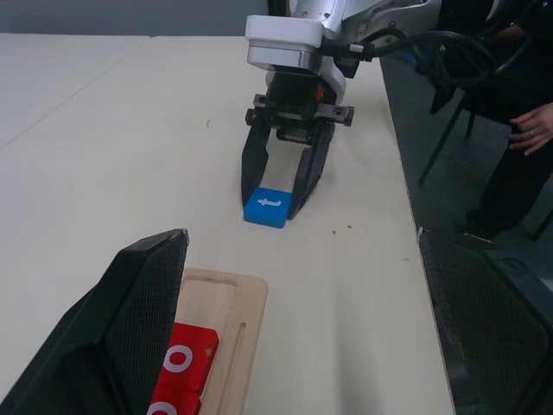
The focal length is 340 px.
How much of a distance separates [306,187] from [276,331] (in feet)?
0.349

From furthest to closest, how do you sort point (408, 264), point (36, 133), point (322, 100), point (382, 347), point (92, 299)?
point (36, 133) → point (322, 100) → point (408, 264) → point (382, 347) → point (92, 299)

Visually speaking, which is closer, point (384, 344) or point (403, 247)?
point (384, 344)

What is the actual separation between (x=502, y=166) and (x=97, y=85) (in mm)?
1006

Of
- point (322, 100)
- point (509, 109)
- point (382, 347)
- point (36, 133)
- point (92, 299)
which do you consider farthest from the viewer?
point (509, 109)

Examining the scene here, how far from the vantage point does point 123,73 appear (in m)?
0.477

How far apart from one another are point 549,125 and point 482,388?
98.5 centimetres

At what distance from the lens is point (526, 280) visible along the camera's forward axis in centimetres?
6.6

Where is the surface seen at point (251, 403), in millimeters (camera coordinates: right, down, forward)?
(-11, 91, 158)

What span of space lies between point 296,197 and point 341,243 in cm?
4.6

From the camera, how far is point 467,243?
0.267 feet

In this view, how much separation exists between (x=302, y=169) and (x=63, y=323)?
20.5 cm

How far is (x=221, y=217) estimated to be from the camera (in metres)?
0.251

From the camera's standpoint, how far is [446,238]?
8.9 centimetres

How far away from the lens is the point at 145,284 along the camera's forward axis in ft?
0.239

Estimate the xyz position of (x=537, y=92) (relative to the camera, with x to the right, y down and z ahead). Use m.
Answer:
(0.675, -0.302, 0.861)

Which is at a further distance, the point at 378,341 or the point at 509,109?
the point at 509,109

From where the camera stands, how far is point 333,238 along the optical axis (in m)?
0.234

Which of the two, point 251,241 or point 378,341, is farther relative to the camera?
point 251,241

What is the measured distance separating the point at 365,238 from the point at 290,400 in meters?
0.116

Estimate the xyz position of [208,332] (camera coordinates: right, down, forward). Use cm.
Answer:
(-3.5, 6.4, 17.6)

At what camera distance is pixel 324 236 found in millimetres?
235

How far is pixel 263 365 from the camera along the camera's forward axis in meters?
0.171
